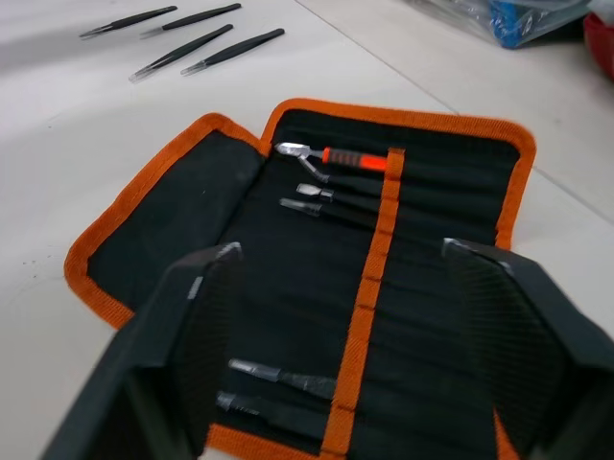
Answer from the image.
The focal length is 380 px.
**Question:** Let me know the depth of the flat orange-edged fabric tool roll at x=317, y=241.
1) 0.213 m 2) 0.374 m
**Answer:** 1

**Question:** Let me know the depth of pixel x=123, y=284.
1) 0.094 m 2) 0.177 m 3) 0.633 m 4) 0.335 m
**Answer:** 2

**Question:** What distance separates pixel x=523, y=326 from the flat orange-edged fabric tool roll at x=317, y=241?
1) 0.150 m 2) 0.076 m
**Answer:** 1

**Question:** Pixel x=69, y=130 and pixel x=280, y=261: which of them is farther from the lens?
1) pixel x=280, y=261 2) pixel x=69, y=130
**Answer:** 2

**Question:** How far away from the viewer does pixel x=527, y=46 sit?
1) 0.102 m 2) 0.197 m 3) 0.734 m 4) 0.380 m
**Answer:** 4

